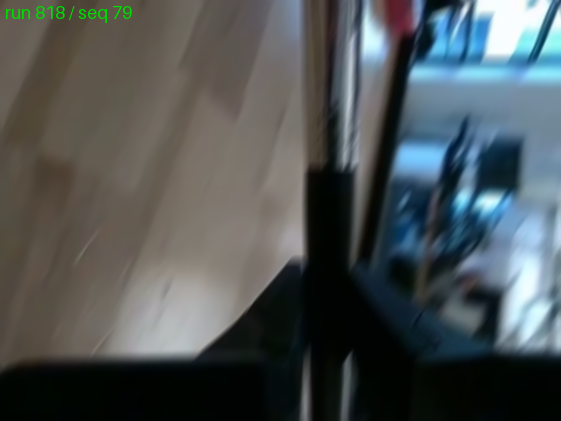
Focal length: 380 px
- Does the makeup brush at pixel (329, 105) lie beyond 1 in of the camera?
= yes
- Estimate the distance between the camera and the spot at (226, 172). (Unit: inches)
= 6.9
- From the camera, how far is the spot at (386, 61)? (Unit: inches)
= 18.6
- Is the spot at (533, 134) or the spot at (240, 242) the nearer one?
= spot at (240, 242)
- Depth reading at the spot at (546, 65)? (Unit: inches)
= 119.4
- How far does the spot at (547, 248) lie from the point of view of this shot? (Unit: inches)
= 127.1
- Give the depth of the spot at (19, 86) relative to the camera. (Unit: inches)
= 3.5
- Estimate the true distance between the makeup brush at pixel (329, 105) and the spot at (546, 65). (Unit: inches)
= 152.1
